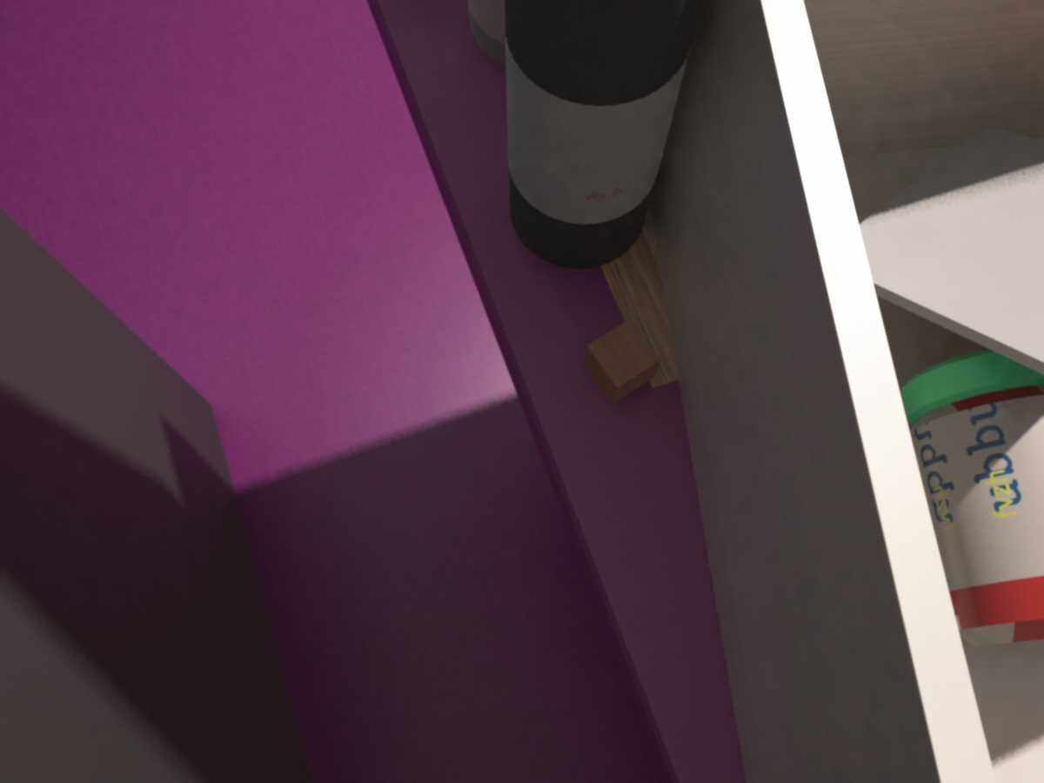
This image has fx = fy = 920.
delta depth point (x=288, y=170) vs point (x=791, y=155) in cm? 105 centimeters
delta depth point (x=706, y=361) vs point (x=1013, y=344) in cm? 5 centimeters
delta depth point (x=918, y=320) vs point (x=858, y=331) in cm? 18 centimeters
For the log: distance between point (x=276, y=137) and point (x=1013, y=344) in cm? 117 centimeters
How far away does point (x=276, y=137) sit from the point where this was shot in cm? 128 centimeters
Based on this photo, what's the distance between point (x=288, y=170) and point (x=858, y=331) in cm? 117 centimeters
